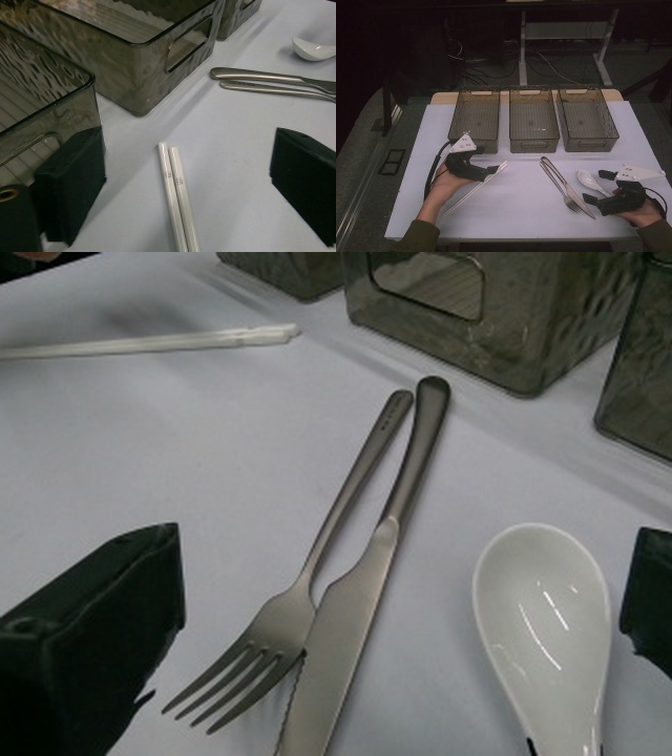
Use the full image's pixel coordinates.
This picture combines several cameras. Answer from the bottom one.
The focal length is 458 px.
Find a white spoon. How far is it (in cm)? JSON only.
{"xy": [542, 620], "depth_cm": 14.1}
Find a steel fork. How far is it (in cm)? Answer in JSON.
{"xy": [297, 609], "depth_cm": 16.7}
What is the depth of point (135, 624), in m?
0.068
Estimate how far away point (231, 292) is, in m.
0.373
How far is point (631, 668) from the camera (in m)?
0.139
